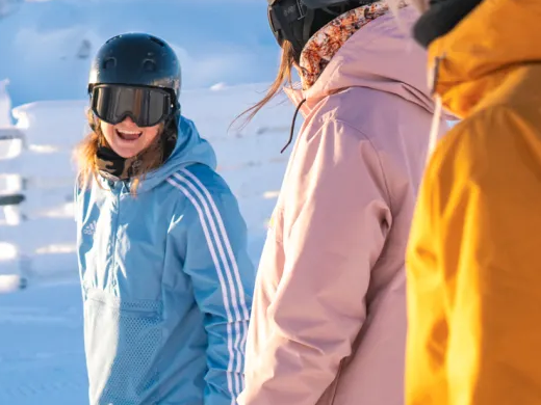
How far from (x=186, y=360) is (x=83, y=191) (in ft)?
1.66

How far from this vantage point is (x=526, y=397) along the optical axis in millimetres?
1101

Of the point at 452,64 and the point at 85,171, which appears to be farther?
the point at 85,171

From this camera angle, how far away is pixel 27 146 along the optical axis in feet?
23.1

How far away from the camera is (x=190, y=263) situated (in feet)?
7.64

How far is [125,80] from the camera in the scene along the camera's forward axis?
251 centimetres

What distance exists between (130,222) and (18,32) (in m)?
30.6

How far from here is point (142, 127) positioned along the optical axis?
2.48 m

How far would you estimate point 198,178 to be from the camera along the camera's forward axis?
7.89ft

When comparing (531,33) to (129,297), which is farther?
(129,297)

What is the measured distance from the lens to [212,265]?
2.31 m

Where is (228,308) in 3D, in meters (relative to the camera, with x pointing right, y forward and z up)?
(-0.09, 2.32, -0.23)

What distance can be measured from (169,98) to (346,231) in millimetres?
901

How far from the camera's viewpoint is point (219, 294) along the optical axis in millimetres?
2318

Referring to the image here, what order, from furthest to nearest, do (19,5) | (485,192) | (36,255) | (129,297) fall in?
(19,5)
(36,255)
(129,297)
(485,192)

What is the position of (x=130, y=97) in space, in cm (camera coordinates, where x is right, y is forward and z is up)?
(-33, 250, 25)

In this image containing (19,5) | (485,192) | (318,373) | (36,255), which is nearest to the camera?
(485,192)

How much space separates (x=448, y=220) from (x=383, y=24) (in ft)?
2.82

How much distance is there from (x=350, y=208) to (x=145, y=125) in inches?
33.2

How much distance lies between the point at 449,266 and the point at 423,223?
0.17 feet

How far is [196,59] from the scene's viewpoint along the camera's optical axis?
94.0ft

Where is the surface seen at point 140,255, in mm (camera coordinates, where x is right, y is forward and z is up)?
(-288, 2375, -120)

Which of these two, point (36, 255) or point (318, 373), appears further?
point (36, 255)
